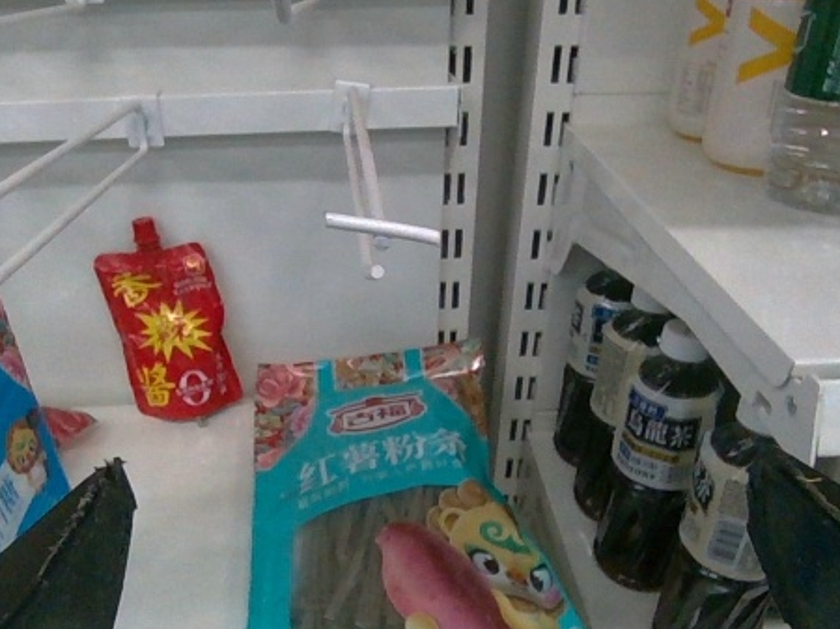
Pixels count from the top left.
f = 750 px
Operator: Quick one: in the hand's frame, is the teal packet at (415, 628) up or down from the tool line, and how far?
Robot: Down 28.2 centimetres.
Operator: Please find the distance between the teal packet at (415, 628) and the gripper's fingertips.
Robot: About 34.4 centimetres.
